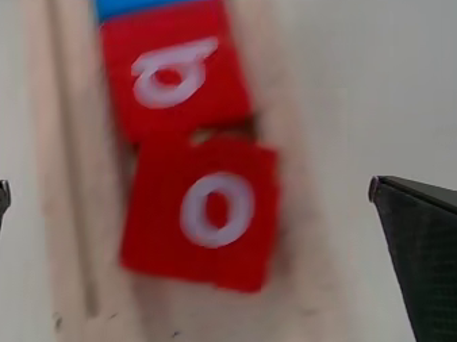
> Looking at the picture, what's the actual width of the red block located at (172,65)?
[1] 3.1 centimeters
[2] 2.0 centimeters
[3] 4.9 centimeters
[1]
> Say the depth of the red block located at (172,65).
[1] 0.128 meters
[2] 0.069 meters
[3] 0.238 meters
[1]
